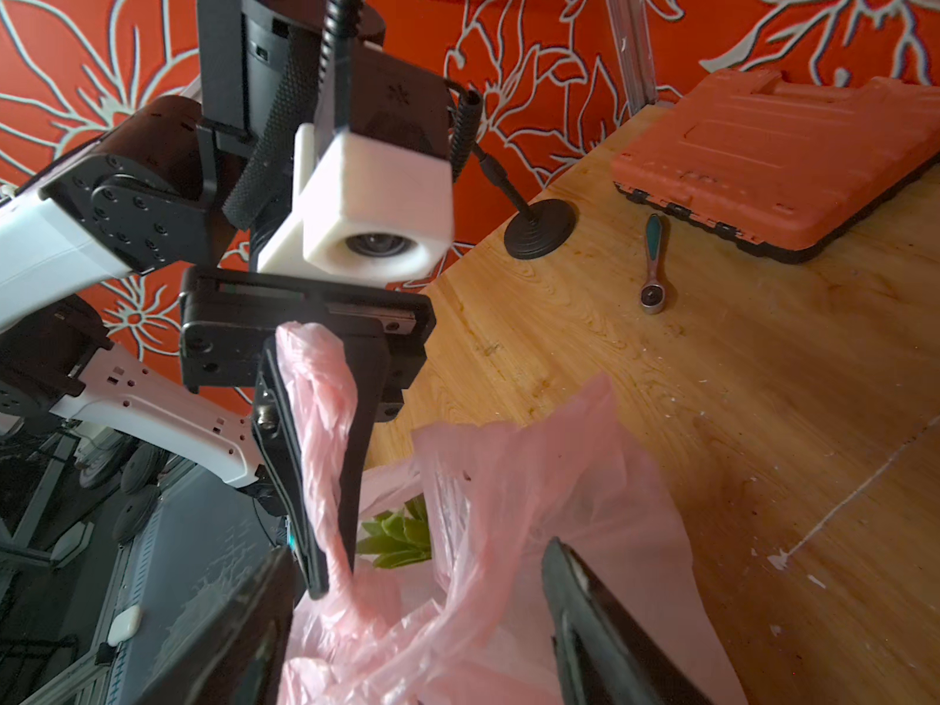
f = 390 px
The real-world width of the black round stand is close to 0.08 metres.
In this image, the depth of the orange case is roughly 0.42 metres.
From the viewpoint of this photo, the black round stand is 0.63 metres away.
